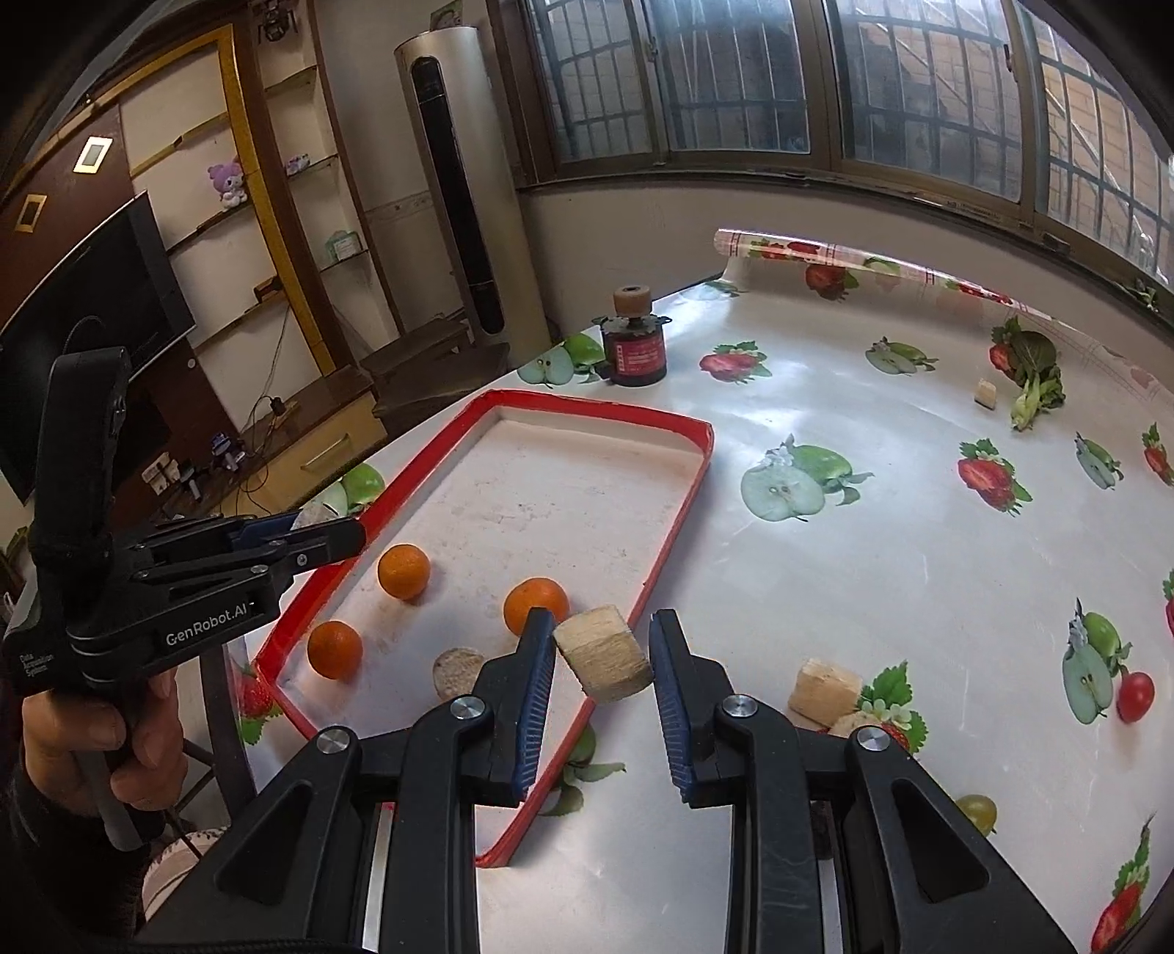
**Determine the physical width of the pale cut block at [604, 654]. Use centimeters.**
1.8 cm.

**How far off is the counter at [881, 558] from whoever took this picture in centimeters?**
23.8 cm.

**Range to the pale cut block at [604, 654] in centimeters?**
10.5 cm.

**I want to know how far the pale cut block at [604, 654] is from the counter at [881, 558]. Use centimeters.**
21.8 cm.

